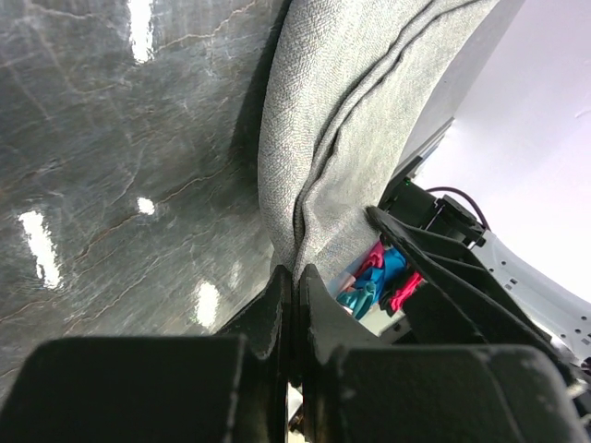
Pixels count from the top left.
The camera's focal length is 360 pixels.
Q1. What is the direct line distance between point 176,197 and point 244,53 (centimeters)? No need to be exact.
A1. 5 centimetres

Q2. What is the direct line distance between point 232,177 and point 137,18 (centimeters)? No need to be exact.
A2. 8 centimetres

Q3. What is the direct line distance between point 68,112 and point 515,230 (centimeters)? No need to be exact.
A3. 88 centimetres

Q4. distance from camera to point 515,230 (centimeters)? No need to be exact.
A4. 79 centimetres

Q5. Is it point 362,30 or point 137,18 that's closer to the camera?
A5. point 137,18

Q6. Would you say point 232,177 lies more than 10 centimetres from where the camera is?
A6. yes

